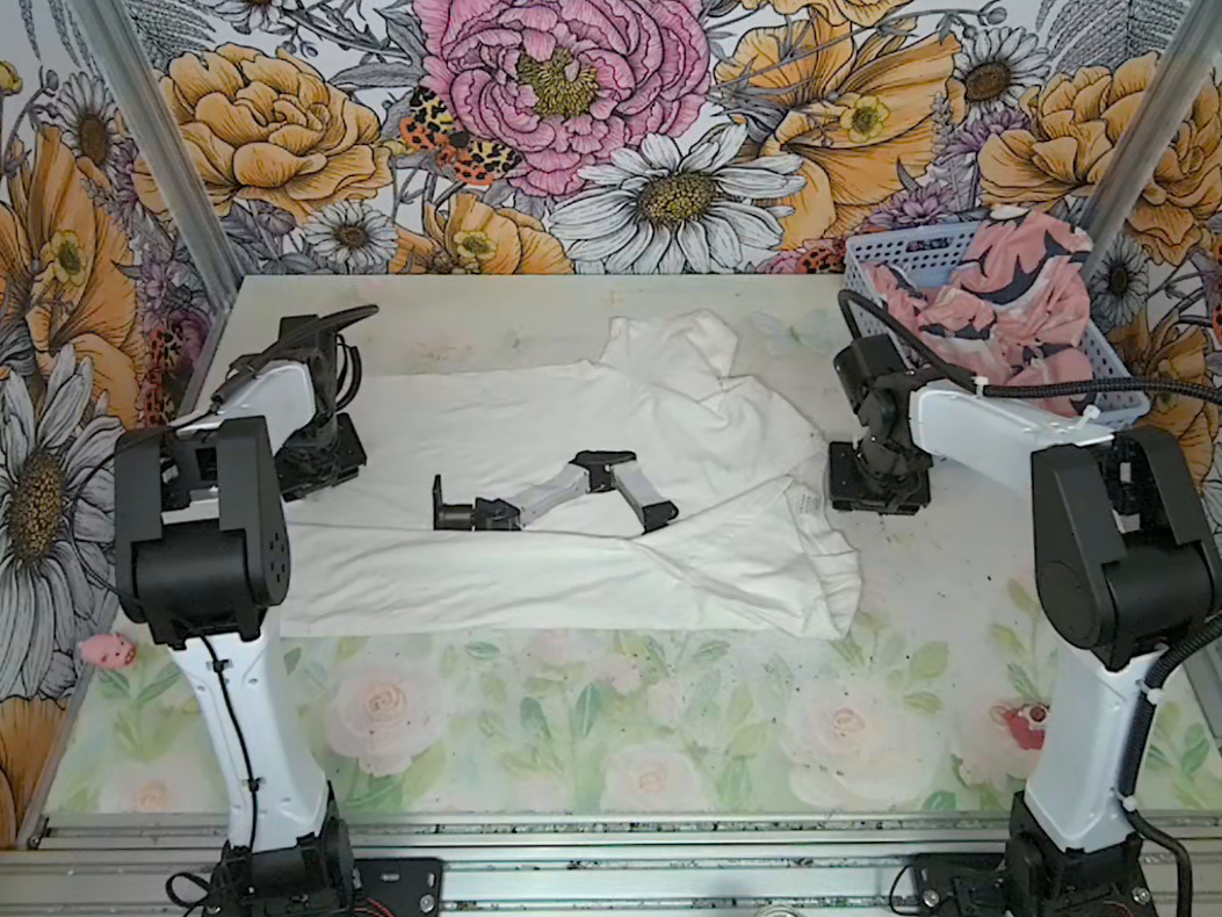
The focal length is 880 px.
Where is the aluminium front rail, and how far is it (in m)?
(69, 899), 0.781 m
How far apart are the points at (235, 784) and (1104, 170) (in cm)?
117.4
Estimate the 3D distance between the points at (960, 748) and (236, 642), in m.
0.662
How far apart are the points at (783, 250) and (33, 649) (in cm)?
99.3
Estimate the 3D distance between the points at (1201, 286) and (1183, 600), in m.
0.613
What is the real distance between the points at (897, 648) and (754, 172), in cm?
60.1
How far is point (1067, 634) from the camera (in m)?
0.565
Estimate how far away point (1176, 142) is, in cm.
105.3
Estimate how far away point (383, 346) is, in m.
1.171
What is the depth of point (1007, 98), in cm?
105.8
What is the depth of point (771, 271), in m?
1.274
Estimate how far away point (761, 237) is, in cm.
122.3
